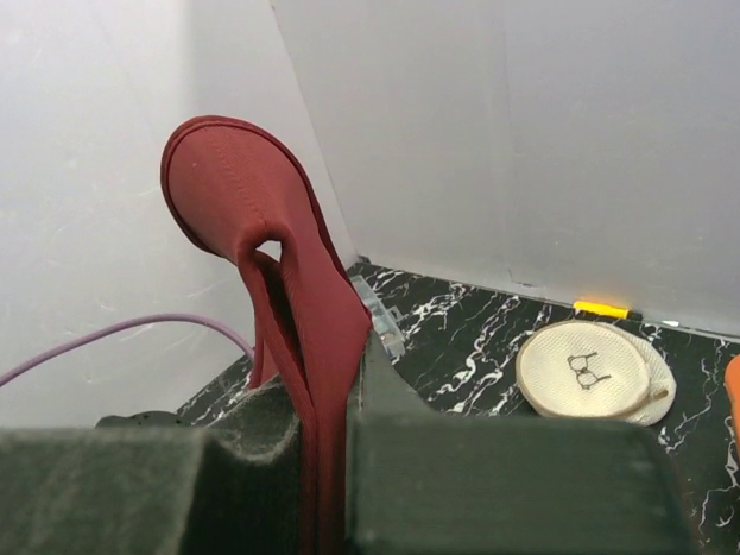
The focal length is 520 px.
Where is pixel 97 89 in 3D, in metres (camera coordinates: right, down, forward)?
(-0.377, -0.260, 0.709)

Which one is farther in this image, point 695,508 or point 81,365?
point 81,365

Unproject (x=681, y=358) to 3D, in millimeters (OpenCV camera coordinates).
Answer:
(403, 105, 661)

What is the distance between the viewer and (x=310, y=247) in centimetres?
9.9

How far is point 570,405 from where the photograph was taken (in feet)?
2.019

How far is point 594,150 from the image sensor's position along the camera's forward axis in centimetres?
68.2

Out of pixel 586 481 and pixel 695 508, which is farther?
pixel 695 508

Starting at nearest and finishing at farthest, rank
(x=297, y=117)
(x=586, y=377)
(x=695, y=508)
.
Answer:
(x=695, y=508), (x=586, y=377), (x=297, y=117)

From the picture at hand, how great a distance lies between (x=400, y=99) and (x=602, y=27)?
0.327 m

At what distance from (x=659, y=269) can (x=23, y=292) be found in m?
0.868

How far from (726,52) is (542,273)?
39.5cm

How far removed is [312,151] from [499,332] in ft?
1.649

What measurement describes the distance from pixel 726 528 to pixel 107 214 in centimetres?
83.4

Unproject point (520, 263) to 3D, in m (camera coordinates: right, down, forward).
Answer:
(0.252, -0.024, 0.860)

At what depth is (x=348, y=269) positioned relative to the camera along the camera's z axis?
109.3 centimetres

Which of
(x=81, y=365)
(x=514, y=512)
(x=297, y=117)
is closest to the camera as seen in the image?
(x=514, y=512)

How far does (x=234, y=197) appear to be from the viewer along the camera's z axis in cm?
9.4

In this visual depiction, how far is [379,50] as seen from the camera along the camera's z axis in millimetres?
811

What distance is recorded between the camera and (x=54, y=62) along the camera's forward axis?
0.666 metres

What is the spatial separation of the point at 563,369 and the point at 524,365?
0.160 ft

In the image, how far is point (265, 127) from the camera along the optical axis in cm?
92.4

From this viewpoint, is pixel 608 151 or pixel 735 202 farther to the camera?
pixel 608 151

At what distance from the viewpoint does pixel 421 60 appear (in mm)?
775
